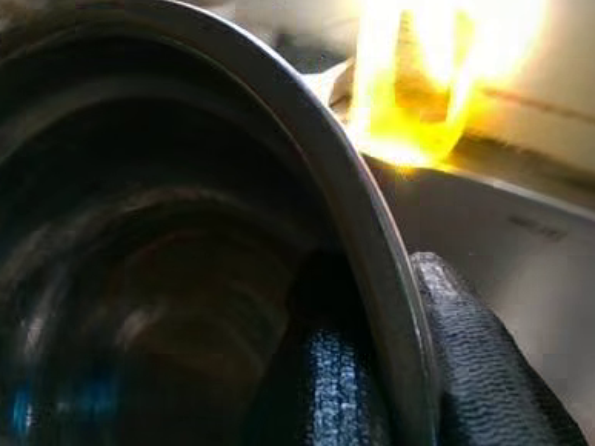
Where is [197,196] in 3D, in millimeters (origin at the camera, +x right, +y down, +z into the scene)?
(-21, -6, 129)

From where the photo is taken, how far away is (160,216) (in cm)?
13.6

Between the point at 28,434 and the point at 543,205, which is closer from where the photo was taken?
the point at 28,434

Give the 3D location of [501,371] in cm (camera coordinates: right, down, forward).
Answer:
(2.1, 1.5, 6.3)

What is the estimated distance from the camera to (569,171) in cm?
37.6

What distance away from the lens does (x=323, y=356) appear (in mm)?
65

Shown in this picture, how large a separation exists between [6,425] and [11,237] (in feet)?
0.141

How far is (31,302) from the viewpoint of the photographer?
0.144m

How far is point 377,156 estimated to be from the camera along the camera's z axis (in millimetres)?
376

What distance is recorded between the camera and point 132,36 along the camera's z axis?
9.5cm

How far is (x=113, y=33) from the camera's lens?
3.79 inches

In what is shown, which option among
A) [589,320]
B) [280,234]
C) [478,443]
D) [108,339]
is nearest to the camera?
[478,443]

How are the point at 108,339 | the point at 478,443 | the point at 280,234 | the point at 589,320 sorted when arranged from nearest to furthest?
the point at 478,443, the point at 280,234, the point at 108,339, the point at 589,320

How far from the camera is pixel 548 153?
15.21 inches

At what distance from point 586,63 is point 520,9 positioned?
0.051m

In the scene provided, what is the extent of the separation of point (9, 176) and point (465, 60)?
270 mm

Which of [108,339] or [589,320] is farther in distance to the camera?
[589,320]

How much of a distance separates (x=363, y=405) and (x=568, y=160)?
364 mm

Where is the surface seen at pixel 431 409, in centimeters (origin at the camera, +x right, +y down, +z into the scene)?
(1.3, 1.9, 6.1)

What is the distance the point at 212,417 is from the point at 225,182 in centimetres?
4.9

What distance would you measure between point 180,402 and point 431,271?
7.8cm

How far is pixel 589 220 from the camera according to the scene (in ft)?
1.094

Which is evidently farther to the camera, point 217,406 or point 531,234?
point 531,234
